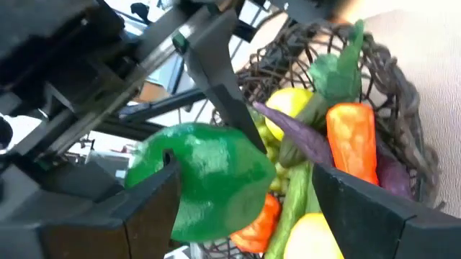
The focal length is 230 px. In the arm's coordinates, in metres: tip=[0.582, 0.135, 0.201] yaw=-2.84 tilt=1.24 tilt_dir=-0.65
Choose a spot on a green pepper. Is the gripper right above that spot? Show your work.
Green pepper: at (209, 176)
Going straight down, the gripper lands at: (438, 213)
Error right in the picture ~ -0.012 m
Error up in the picture ~ -0.002 m
Picture right, in the arm's axes = (cos(yaw), sin(yaw)) = (cos(-2.84), sin(-2.84)) = (-0.955, -0.297)
Picture up, in the arm's axes = (-sin(yaw), cos(yaw)) = (0.297, -0.955)
Move = error right * picture right + error up * picture up = -0.012 * (-0.955, -0.297) + (-0.002) * (0.297, -0.955) = (0.011, 0.005) m
Target = tip + move = (0.582, 0.135) + (0.011, 0.005) = (0.593, 0.140) m
Distance to move = sqrt(0.011**2 + 0.005**2) = 0.012 m
Lined up (within 0.02 m)? 0.012 < 0.02, so yes
